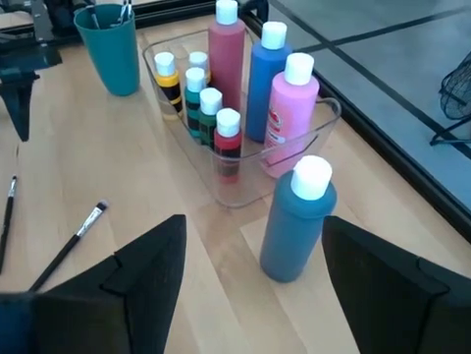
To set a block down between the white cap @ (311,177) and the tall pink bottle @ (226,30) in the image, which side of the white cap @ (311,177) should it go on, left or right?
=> left
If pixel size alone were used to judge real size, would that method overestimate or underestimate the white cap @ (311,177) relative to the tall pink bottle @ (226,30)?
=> overestimate
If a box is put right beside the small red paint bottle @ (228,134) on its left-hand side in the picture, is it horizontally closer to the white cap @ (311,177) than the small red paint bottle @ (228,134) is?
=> no
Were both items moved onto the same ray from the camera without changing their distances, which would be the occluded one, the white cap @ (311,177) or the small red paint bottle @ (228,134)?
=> the small red paint bottle
